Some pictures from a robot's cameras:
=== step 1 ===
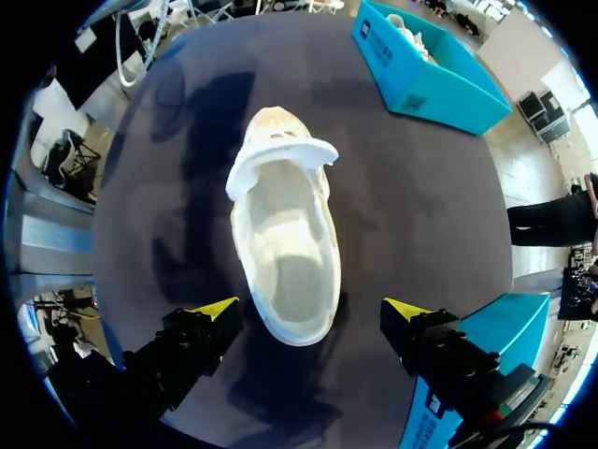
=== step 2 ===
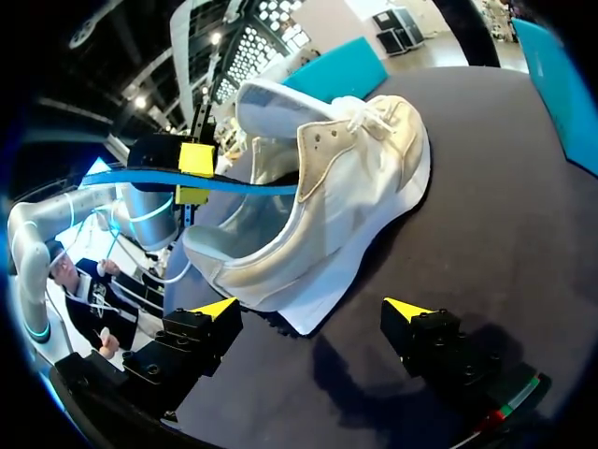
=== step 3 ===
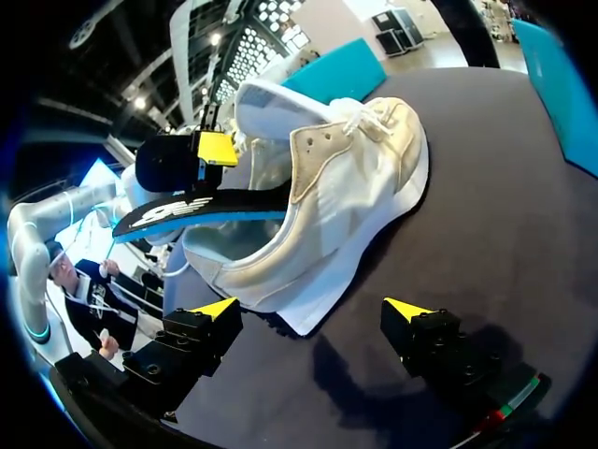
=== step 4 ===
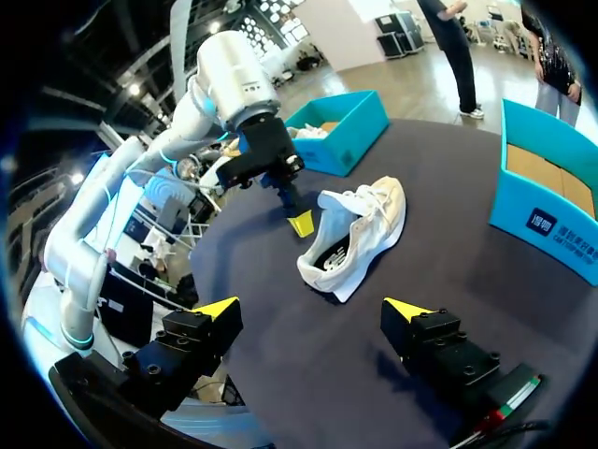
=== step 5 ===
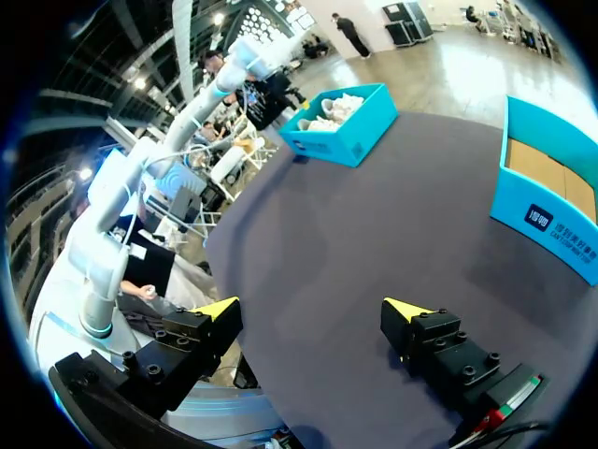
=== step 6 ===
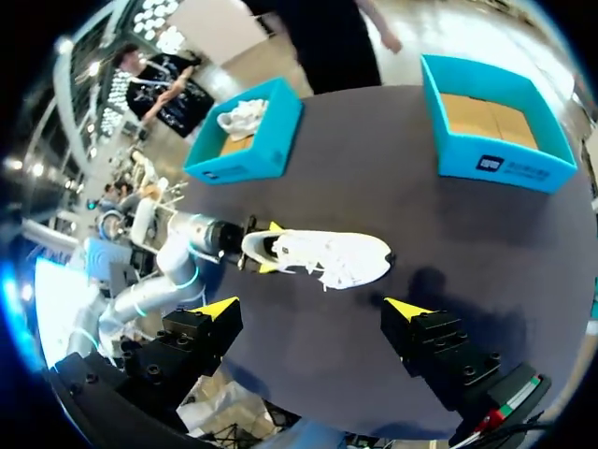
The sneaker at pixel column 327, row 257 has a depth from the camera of 33.7 centimetres.
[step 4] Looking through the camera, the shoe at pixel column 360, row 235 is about 31.8 centimetres away.
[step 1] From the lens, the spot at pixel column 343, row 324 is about 24.8 centimetres away.
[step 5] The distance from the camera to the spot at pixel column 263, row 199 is 80.7 centimetres.
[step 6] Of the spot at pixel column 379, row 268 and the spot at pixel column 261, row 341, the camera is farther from the spot at pixel column 261, row 341.
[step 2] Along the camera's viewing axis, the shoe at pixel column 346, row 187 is 12.9 centimetres out.
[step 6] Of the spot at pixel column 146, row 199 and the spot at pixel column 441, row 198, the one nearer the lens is the spot at pixel column 441, row 198.
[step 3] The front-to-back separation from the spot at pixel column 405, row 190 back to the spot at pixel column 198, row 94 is 401.7 centimetres.
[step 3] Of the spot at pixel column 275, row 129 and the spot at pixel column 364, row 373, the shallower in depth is the spot at pixel column 364, row 373.
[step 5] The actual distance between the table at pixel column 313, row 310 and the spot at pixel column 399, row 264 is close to 21.6 centimetres.
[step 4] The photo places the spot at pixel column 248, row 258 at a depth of 59.9 centimetres.
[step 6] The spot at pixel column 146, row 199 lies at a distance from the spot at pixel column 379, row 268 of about 189.1 centimetres.
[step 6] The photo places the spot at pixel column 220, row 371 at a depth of 47.7 centimetres.
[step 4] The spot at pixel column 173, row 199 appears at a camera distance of 250.1 centimetres.
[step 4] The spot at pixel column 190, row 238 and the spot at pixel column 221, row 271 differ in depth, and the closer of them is the spot at pixel column 221, row 271.
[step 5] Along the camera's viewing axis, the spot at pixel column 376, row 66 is 289.6 centimetres out.
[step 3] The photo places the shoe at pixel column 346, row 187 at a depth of 13.2 centimetres.
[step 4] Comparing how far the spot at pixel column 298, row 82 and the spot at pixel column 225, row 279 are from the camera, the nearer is the spot at pixel column 225, row 279.
